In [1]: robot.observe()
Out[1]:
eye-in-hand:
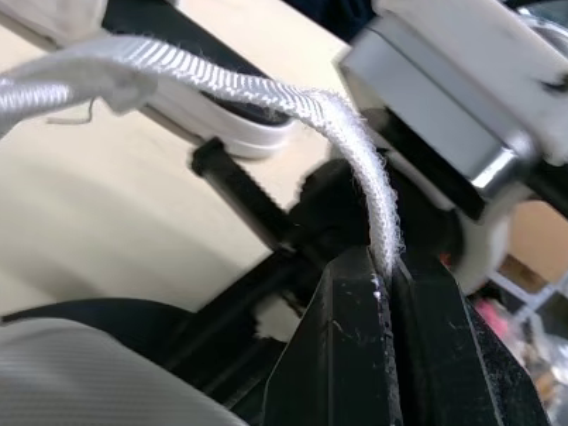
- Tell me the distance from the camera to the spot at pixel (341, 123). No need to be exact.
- 10 centimeters.
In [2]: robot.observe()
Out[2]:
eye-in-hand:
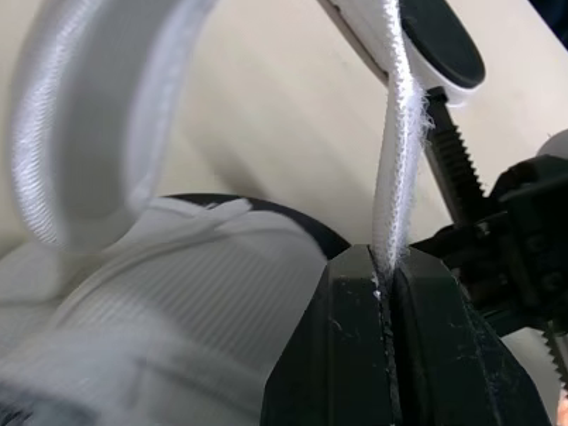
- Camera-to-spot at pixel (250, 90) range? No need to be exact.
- 24 centimeters.
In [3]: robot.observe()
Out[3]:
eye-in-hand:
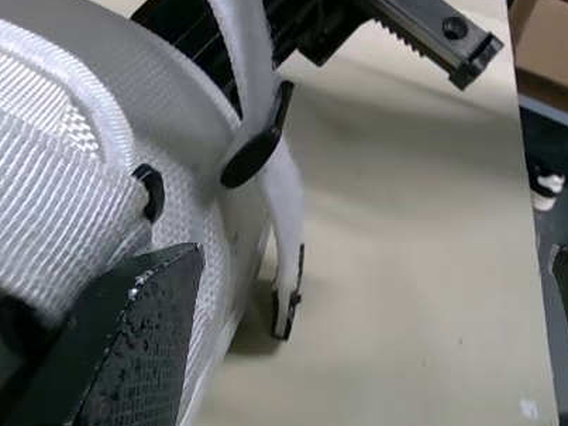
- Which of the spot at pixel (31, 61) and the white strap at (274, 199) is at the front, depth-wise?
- The spot at pixel (31, 61).
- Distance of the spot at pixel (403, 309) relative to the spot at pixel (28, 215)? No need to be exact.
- 12 centimeters.
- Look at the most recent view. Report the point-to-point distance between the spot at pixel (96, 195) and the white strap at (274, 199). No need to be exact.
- 5 centimeters.
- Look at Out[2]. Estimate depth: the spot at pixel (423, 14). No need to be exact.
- 32 centimeters.
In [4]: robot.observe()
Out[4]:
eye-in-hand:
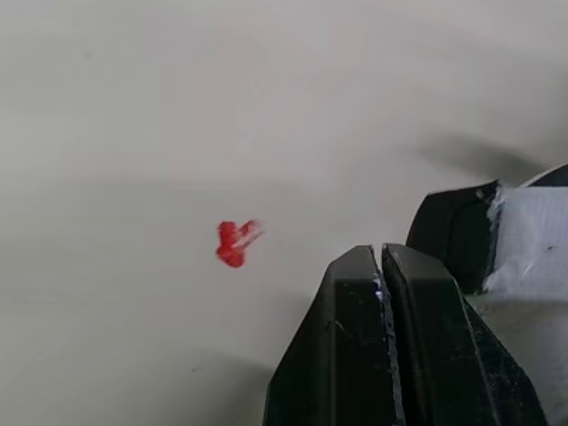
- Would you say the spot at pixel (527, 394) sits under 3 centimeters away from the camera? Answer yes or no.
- No.
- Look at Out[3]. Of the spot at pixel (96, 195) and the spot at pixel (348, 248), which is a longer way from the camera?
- The spot at pixel (348, 248).
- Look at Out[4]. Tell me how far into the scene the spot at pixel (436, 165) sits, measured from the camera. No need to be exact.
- 17 centimeters.
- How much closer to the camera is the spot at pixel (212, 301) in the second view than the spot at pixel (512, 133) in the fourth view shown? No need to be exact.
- 8 centimeters.
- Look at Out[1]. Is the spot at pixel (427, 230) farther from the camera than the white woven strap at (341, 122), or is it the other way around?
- The spot at pixel (427, 230).
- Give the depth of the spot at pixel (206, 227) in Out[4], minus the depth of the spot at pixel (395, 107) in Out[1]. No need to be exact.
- 5 centimeters.
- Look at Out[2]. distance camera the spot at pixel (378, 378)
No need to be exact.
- 6 centimeters.
